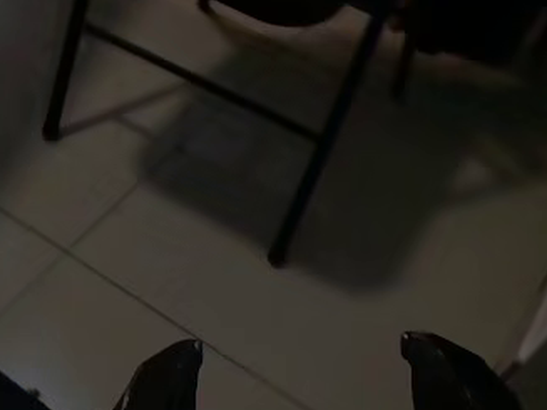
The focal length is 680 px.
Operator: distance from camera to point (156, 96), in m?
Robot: 1.145 meters
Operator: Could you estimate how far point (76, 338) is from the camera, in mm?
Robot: 852 millimeters
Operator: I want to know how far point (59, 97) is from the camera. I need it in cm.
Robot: 102.6 centimeters
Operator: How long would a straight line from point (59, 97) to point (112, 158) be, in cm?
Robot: 11.9 centimeters
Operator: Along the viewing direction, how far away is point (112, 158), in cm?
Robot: 104.4 centimeters
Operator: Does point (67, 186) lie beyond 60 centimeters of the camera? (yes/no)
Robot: yes
